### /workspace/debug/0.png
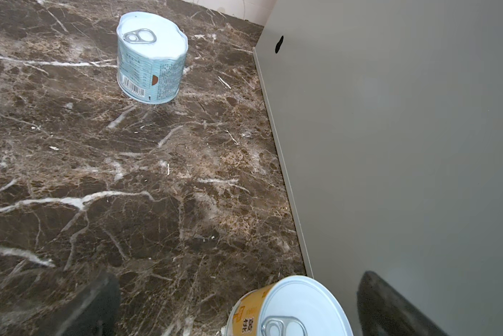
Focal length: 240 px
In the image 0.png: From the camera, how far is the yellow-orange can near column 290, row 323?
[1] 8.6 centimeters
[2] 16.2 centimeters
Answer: 2
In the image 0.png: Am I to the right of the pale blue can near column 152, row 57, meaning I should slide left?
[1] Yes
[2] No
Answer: 1
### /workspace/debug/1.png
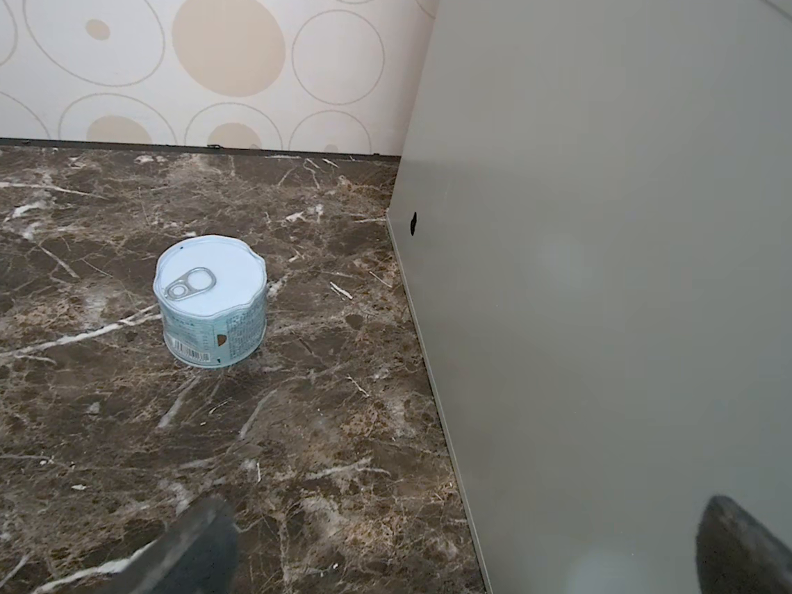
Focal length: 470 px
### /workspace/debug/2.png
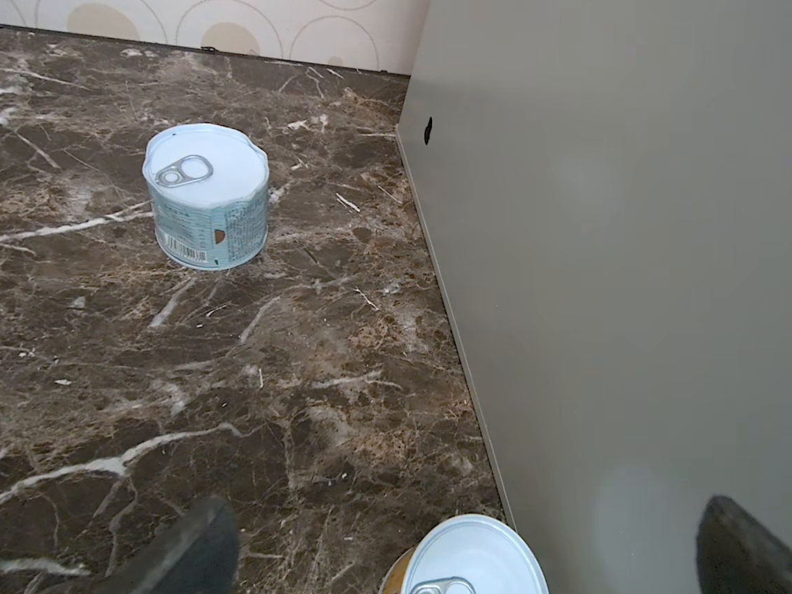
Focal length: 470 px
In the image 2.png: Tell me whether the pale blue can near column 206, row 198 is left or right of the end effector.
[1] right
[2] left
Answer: 2
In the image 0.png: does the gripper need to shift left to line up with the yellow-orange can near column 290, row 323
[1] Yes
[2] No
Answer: 2
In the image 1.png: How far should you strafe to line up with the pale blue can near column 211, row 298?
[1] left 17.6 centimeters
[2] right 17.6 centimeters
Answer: 1
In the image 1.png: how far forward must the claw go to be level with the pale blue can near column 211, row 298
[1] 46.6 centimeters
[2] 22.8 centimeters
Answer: 2
